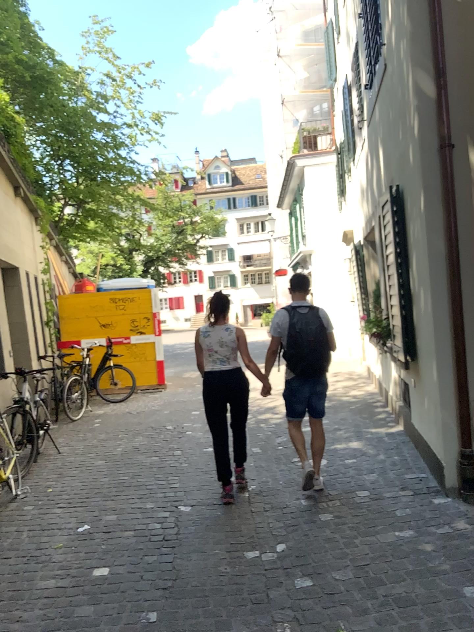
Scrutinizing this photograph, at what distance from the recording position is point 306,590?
2795 millimetres

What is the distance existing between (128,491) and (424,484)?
2432 mm

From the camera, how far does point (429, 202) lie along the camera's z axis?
3736mm

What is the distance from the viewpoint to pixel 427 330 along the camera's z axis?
4004 millimetres

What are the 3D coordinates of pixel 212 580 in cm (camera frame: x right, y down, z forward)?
(-14, 149, 297)

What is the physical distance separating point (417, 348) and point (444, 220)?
119 centimetres

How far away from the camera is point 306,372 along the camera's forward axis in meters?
4.13

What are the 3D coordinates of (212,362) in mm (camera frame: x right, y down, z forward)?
(-209, 398, 4324)

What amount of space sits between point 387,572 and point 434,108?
298cm

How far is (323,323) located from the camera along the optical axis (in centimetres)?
411

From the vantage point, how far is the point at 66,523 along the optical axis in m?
3.90

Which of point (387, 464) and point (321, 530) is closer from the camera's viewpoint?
point (321, 530)

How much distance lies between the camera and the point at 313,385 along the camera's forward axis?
4188mm

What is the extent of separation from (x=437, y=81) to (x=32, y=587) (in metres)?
4.08

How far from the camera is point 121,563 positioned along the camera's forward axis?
3223mm

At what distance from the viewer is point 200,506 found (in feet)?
13.5

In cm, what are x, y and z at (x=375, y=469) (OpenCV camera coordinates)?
(118, 133, 456)

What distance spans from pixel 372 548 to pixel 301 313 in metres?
1.72

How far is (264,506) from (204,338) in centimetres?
139
